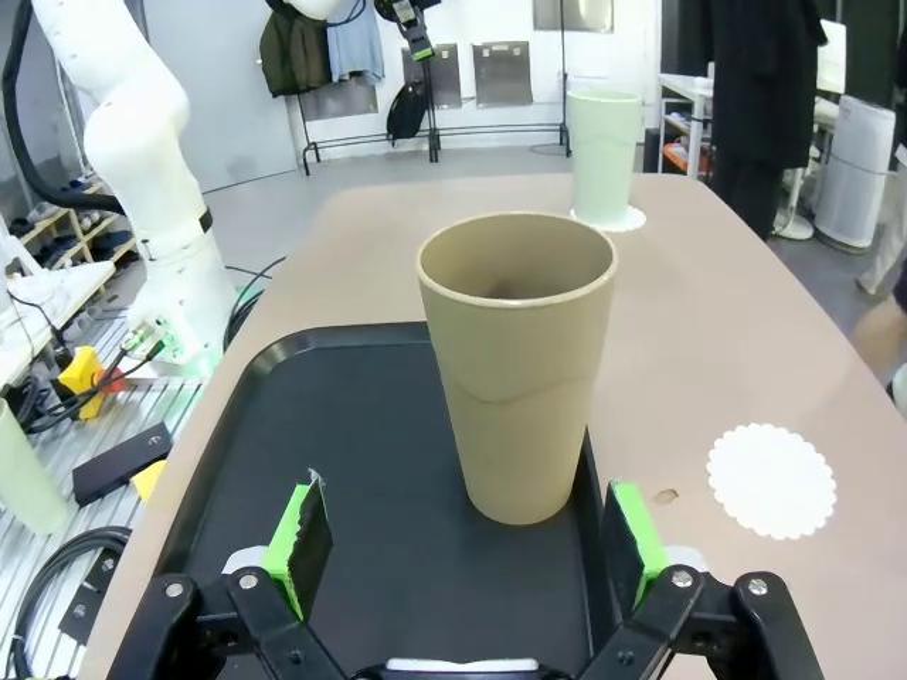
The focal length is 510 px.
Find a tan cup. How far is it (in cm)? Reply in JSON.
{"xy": [492, 261], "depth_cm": 25.3}
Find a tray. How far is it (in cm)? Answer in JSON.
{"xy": [427, 580], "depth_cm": 26.1}
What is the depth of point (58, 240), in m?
2.28
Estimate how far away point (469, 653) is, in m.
0.23
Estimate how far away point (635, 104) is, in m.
0.50
